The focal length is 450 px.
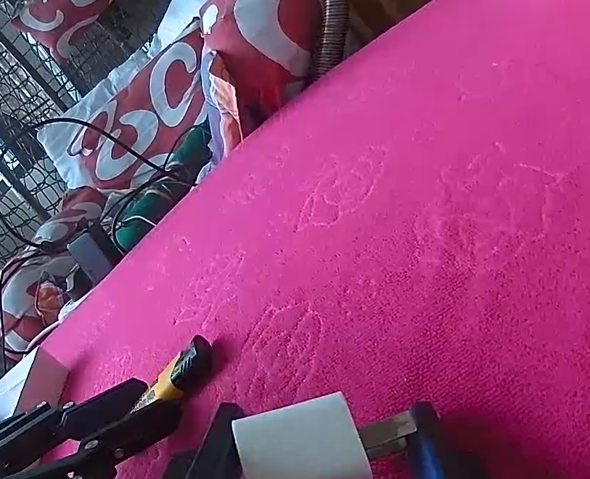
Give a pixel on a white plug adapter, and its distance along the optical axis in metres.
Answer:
(305, 456), 0.092 metres

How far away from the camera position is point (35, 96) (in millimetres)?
936

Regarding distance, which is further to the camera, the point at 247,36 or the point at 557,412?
the point at 247,36

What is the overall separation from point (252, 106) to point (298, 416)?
1.158 ft

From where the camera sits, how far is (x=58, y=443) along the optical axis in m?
0.201

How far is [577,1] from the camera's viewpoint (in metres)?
0.206

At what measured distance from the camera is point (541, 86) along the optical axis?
0.179 m

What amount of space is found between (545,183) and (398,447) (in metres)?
0.106

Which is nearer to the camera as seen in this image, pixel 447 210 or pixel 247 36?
pixel 447 210

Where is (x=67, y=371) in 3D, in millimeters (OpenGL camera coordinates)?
(-224, -121, -383)

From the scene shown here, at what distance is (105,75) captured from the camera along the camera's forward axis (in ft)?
3.219

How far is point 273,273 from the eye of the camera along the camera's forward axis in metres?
0.232

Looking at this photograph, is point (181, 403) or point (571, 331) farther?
point (181, 403)

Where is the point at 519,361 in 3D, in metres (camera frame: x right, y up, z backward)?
(0.061, -0.032, -0.108)

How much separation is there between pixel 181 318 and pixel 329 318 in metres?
0.131

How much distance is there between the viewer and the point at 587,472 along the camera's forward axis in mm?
75

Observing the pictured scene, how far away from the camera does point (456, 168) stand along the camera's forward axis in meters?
0.184

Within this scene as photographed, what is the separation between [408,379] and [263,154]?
27.0 cm
